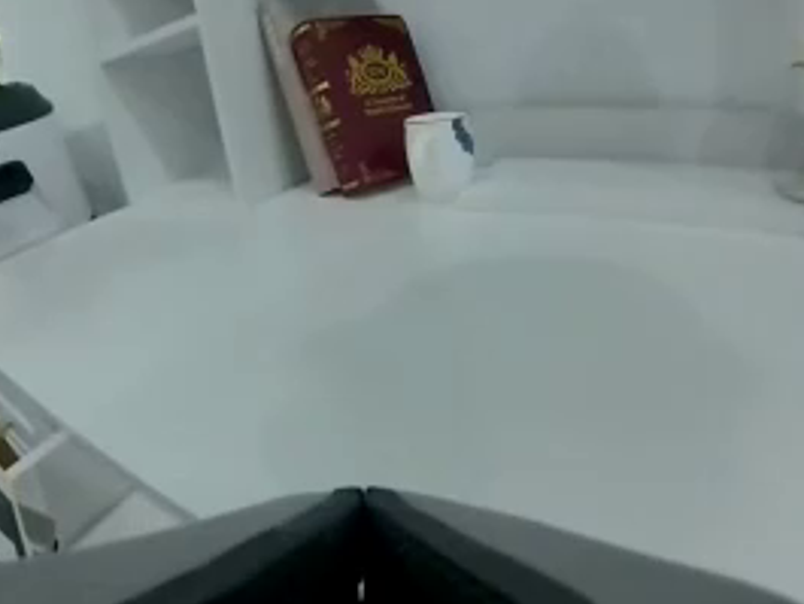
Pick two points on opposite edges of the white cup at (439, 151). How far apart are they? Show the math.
Actual size ≈ 8.9 cm
Endpoints: (439, 113), (439, 195)
Size in pixels = 195 - 113 = 82 px
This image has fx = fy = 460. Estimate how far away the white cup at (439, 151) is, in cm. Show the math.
Depth = focal length · actual size / size in pixels = 460 · 8.9 / 82 = 49.9 cm
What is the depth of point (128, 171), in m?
0.746
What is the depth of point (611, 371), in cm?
22.3
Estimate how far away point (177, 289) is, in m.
0.398
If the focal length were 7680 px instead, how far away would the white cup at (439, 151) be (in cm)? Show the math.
Depth = focal length · actual size / size in pixels = 7680 · 8.9 / 82 = 833.6 cm
